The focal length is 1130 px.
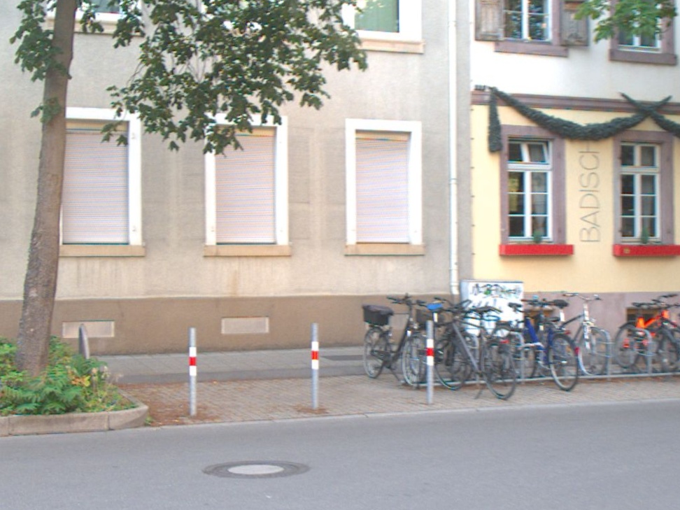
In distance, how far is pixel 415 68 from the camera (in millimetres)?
20229

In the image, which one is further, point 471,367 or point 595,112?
point 595,112

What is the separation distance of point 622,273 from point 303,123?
692 cm

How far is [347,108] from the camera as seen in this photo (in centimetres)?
1978

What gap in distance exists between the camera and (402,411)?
12794 millimetres

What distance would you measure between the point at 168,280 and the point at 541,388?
686 centimetres

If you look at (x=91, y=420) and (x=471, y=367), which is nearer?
(x=91, y=420)

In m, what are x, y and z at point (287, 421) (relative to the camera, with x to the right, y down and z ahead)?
(-0.56, 1.69, 12.00)

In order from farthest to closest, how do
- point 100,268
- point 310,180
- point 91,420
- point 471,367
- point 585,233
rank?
point 585,233, point 310,180, point 100,268, point 471,367, point 91,420

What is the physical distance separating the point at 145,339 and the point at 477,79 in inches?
297

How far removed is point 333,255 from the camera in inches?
773

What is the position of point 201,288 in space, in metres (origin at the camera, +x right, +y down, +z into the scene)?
(-2.31, 0.53, 18.81)

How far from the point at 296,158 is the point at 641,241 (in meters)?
6.98

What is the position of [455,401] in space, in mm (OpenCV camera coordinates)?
(1369, 1666, 13436)

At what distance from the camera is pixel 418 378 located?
15305 millimetres

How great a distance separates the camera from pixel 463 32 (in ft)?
67.6

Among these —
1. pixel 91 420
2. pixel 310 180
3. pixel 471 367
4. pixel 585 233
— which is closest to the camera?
pixel 91 420

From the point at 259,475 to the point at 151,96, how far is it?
25.4 feet

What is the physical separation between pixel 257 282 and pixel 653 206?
8.59m

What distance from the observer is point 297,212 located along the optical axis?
19.4m

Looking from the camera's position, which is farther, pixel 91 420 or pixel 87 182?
pixel 87 182

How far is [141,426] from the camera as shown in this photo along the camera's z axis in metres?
11.9

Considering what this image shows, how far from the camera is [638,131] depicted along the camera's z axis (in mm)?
21927
